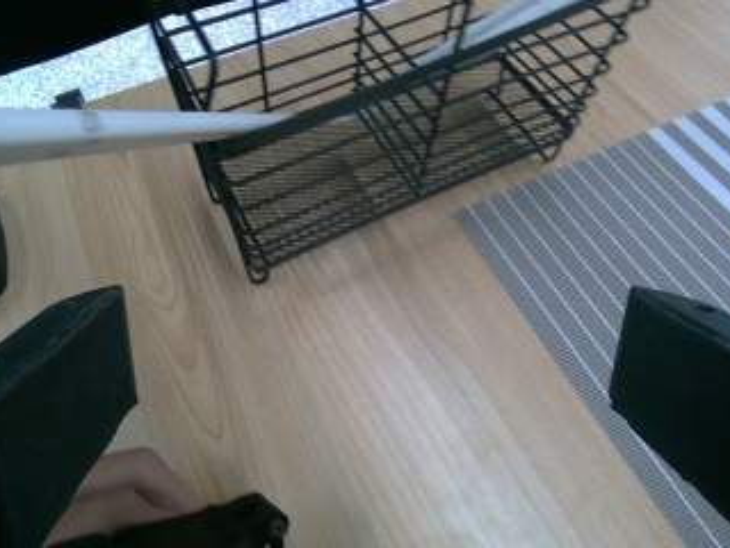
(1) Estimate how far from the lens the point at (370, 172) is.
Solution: about 31.3cm
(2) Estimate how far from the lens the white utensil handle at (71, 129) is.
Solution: about 9.7cm
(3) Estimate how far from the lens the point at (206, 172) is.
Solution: about 27.0cm
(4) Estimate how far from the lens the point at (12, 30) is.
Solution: about 91.8cm
